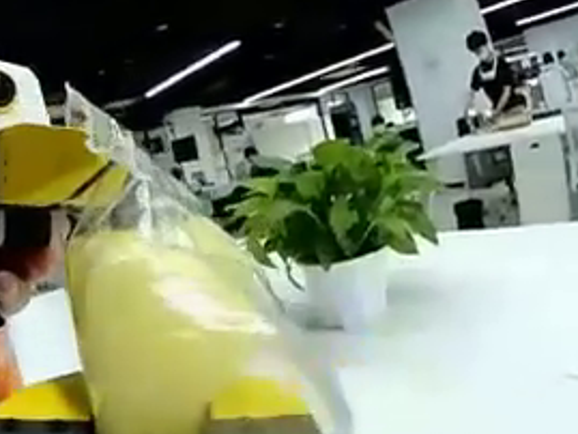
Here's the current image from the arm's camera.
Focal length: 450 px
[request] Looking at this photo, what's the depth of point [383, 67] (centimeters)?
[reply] It's 581.9 centimeters away.
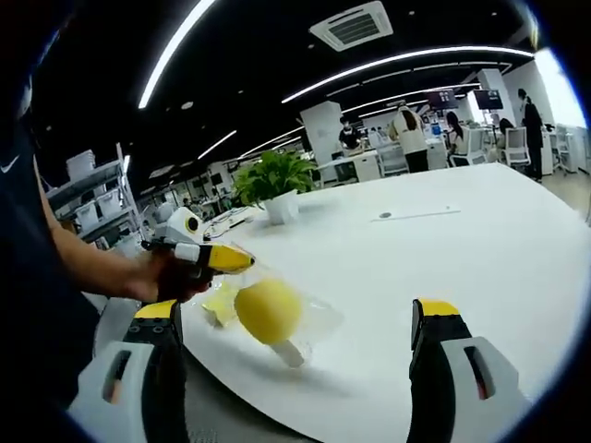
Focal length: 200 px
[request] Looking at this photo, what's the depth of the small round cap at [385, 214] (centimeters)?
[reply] It's 59.3 centimeters away.
